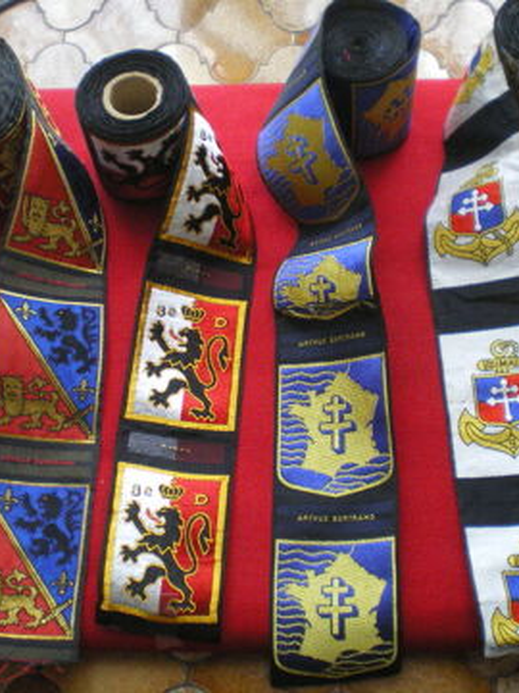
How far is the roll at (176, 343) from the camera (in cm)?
52.5
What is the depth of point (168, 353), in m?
0.494
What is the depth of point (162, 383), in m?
0.494
